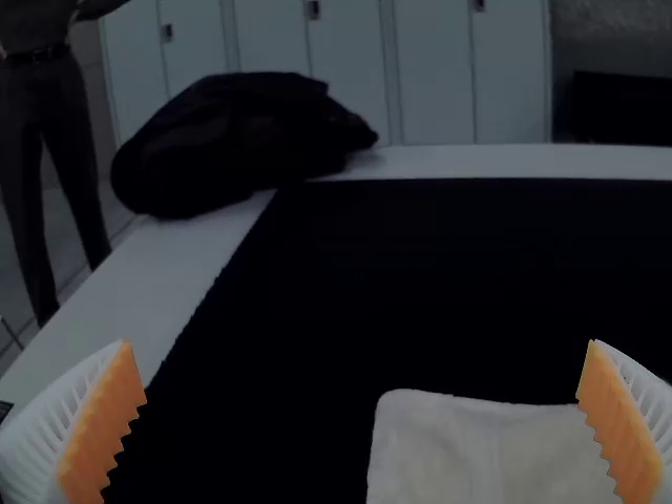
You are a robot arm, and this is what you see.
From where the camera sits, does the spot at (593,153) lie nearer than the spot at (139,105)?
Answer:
yes
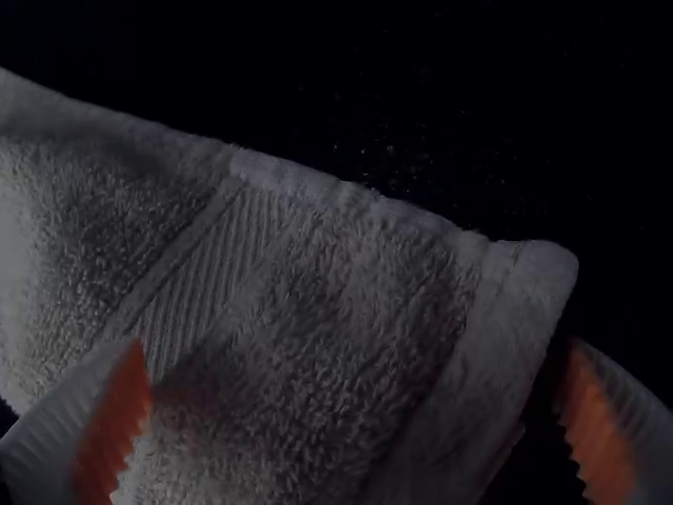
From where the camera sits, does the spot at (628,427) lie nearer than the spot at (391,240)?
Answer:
yes
